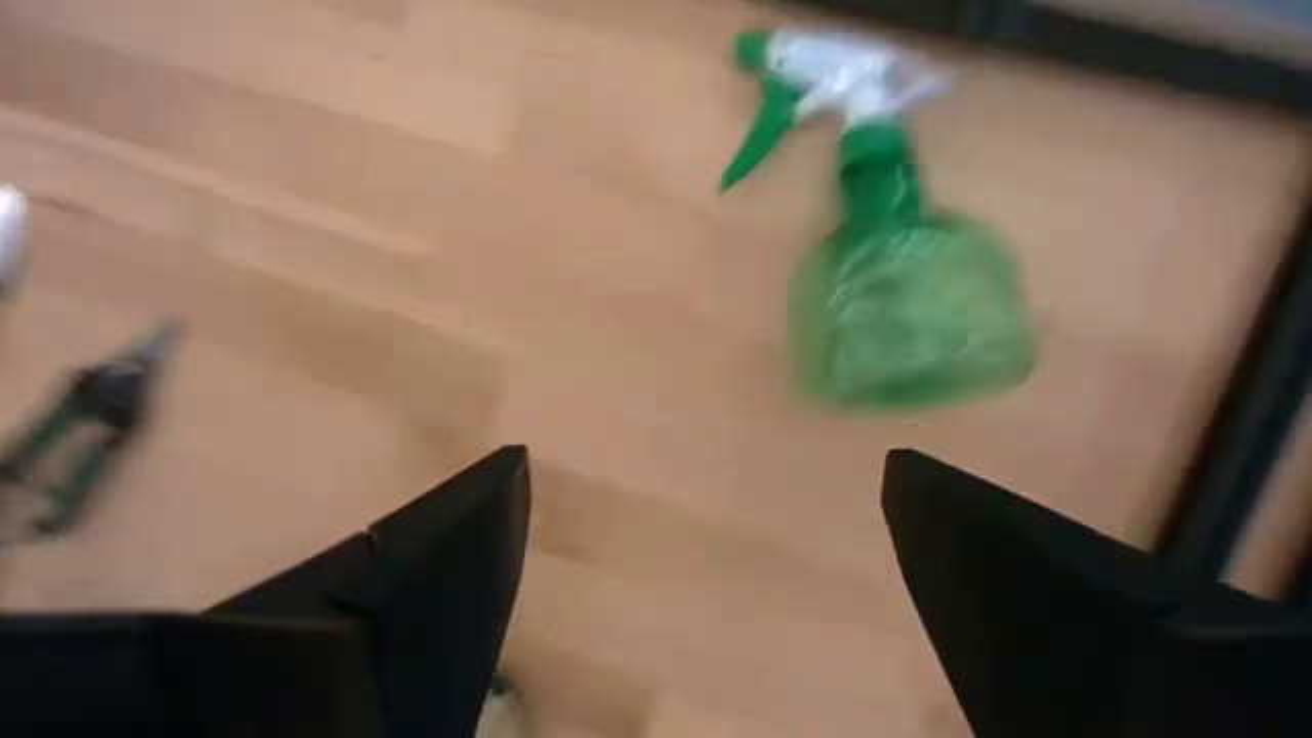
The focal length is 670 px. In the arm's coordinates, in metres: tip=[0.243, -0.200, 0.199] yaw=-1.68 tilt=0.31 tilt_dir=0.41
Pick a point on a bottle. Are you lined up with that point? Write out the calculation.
Bottle: pixel (913, 314)
Where the gripper would land: (745, 362)
Offset right in the picture: about 0.062 m
Offset up in the picture: about 0.024 m
Picture right, in the arm's axes = (cos(yaw), sin(yaw)) = (cos(-1.68), sin(-1.68)) = (-0.109, -0.994)
Picture up, in the arm's axes = (-sin(yaw), cos(yaw)) = (0.994, -0.109)
Move = offset right * picture right + offset up * picture up = 0.062 * (-0.109, -0.994) + 0.024 * (0.994, -0.109) = (0.017, -0.064) m
Target = tip + move = (0.243, -0.200) + (0.017, -0.064) = (0.260, -0.264) m
Distance to move = sqrt(0.017^2 + (-0.064)^2) = 0.066 m
Lined up (within 0.02 m)? 0.066 >= 0.02, so no
